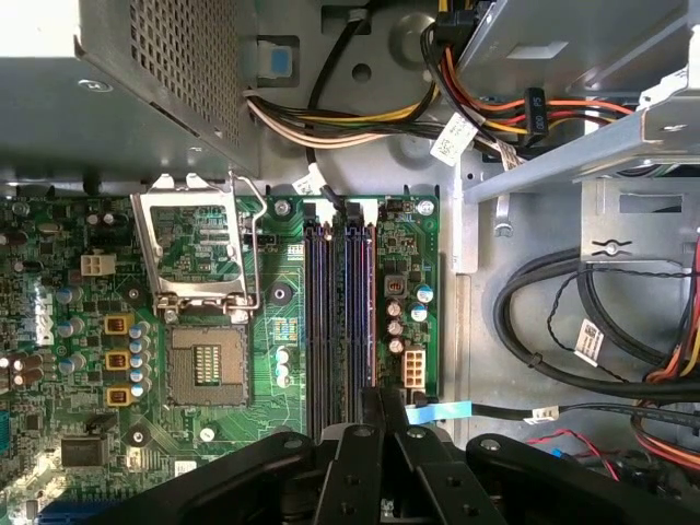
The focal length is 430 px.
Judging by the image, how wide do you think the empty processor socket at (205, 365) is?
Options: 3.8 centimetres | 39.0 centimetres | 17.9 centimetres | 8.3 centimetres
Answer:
3.8 centimetres
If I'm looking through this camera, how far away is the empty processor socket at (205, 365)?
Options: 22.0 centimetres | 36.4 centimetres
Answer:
22.0 centimetres
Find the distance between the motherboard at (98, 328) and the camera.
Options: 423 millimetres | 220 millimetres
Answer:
220 millimetres
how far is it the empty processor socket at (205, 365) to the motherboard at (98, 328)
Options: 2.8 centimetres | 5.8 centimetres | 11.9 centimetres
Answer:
5.8 centimetres
